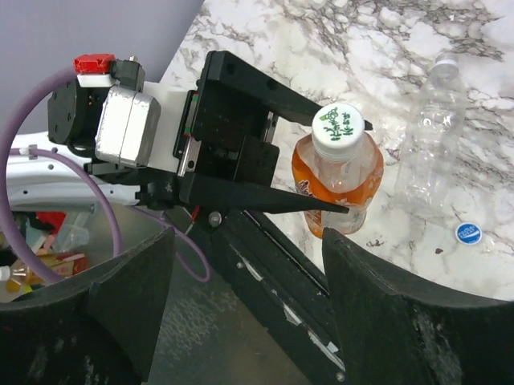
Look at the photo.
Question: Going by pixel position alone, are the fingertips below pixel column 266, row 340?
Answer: no

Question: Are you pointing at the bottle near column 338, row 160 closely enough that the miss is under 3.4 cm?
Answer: no

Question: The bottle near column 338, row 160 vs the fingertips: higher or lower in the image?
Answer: higher

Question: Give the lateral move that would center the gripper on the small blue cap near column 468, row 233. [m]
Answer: right: 0.270

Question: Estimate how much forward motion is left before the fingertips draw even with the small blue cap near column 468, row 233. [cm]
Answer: 13.4

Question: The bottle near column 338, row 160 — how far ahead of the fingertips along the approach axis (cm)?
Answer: 5.5

